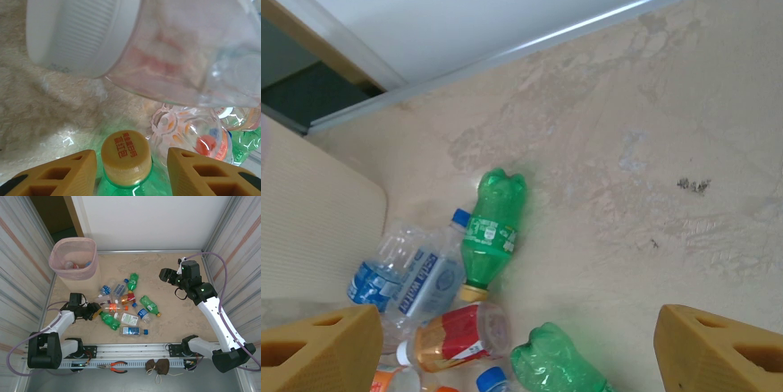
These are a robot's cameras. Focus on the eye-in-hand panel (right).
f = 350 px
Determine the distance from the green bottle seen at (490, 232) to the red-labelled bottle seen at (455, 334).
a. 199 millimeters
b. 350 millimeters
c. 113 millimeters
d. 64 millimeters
c
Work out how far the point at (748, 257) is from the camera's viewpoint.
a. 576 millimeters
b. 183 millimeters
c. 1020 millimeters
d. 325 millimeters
d
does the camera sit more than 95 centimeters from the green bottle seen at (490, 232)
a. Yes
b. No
b
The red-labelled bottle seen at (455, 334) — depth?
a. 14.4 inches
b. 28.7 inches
a
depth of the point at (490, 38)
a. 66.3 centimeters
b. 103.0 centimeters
a
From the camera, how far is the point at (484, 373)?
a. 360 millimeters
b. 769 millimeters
a
